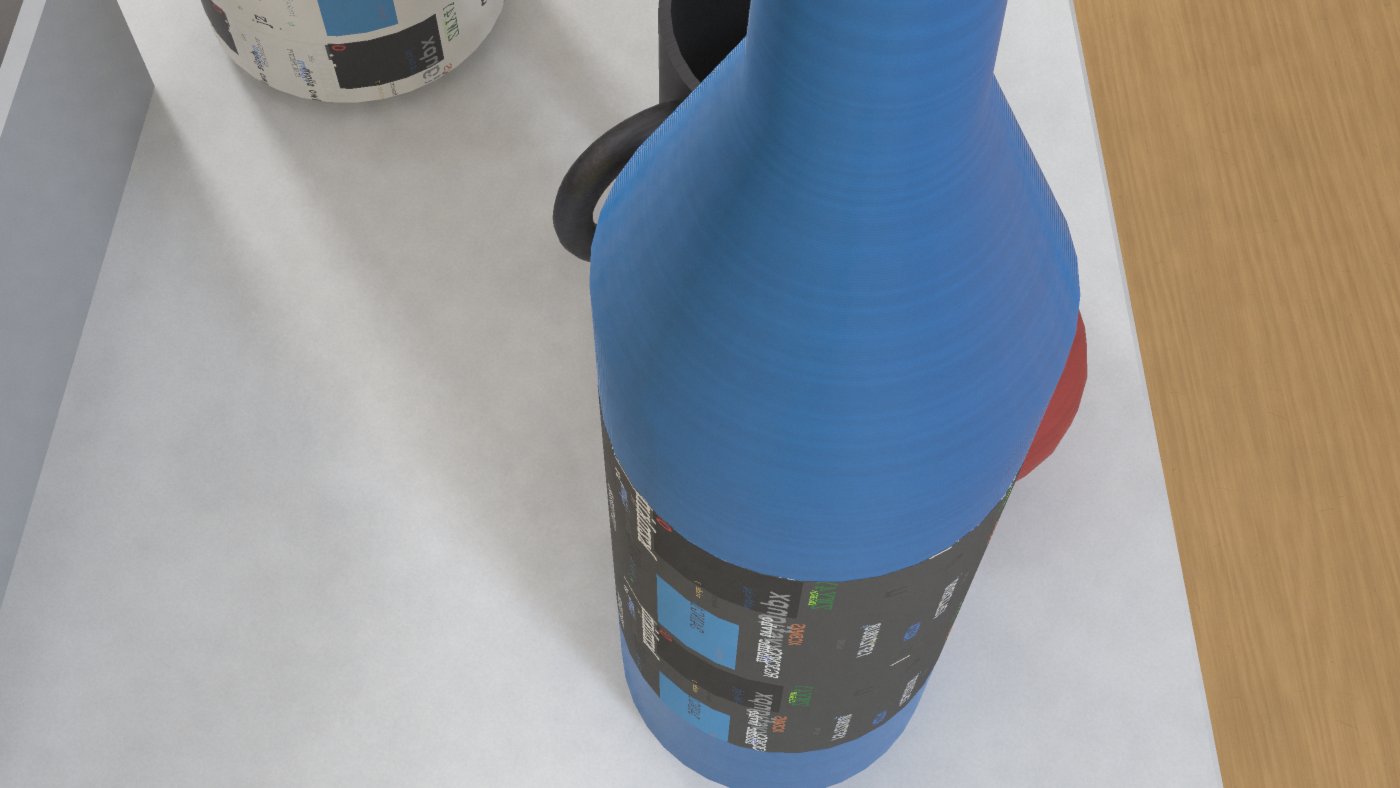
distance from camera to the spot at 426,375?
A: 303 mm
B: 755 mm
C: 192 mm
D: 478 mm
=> D
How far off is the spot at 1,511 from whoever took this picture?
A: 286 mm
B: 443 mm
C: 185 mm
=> B
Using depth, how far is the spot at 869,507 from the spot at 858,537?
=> 12 mm.
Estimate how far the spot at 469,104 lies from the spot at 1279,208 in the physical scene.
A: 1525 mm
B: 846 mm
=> B
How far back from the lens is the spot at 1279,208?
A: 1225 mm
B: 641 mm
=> A
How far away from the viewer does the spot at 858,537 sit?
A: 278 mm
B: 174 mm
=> A
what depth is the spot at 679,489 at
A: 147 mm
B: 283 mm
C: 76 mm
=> B
